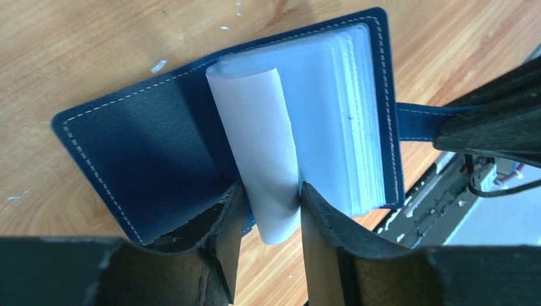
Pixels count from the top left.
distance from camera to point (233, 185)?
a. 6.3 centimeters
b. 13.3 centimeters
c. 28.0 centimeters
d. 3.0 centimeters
b
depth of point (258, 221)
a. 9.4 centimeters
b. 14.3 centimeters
b
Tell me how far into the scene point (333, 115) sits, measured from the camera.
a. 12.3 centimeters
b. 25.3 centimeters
a
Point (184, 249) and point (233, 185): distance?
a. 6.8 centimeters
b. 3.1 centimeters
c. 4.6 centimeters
a
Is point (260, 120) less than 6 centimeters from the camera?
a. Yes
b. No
b
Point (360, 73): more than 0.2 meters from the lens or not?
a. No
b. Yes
a
